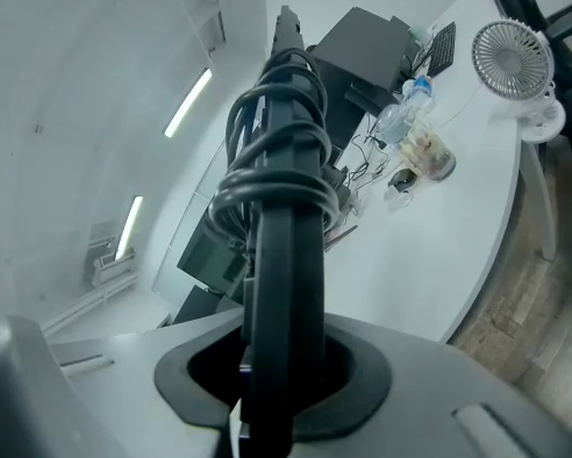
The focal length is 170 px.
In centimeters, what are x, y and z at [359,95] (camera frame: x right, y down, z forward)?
(36.7, -63.7, 68.4)

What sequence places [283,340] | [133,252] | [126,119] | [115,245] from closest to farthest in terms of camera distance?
[283,340] → [126,119] → [115,245] → [133,252]

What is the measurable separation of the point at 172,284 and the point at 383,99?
4.338m

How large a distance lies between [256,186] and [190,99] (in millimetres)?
3095

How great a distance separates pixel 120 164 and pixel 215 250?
316.3 cm

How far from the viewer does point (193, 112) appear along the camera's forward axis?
110.77 inches

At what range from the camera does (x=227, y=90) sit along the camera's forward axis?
9.105 feet

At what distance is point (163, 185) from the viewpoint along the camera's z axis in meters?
3.005

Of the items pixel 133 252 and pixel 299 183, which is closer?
pixel 299 183

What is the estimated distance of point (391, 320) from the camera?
283 millimetres

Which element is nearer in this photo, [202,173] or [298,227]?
[298,227]

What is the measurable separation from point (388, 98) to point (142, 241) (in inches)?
176.15

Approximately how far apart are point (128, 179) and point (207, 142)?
5.490 feet

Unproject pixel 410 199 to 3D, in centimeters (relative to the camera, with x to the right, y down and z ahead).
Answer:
(31.5, -7.0, 38.7)

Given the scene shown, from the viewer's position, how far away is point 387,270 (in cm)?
36.0

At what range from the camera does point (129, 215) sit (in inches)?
85.88

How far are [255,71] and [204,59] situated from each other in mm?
1053

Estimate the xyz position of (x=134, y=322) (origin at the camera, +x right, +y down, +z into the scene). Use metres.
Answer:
(-2.845, 1.846, 2.473)

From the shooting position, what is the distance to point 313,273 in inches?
2.47

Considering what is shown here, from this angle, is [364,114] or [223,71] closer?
[364,114]

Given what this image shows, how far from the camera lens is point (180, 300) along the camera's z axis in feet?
11.033

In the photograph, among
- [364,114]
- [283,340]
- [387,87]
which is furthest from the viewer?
[364,114]

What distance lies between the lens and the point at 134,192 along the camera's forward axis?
9.014 ft
